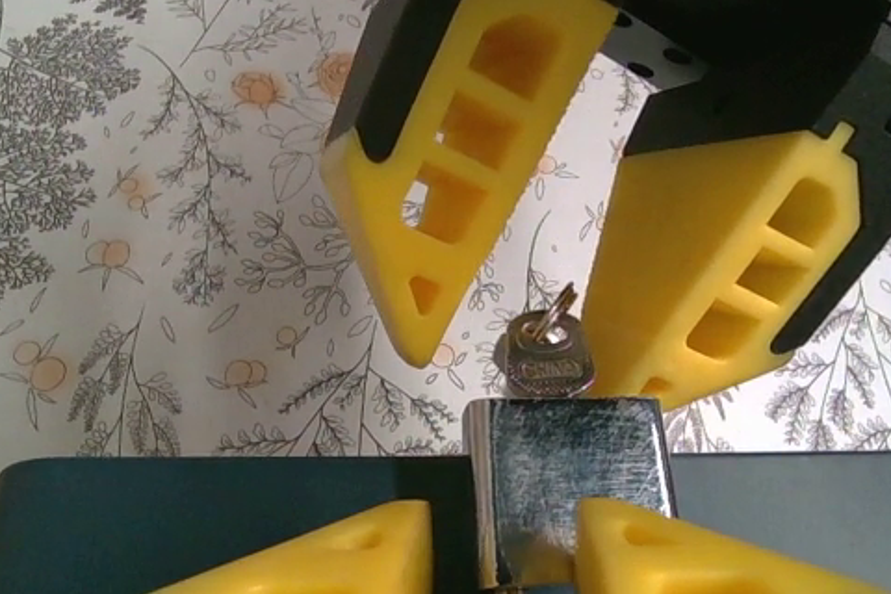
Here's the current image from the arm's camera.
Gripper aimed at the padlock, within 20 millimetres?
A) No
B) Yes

B) Yes

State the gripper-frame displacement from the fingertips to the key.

right by 6 millimetres, up by 12 millimetres, forward by 25 millimetres

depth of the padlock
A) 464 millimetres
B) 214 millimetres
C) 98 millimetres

C) 98 millimetres

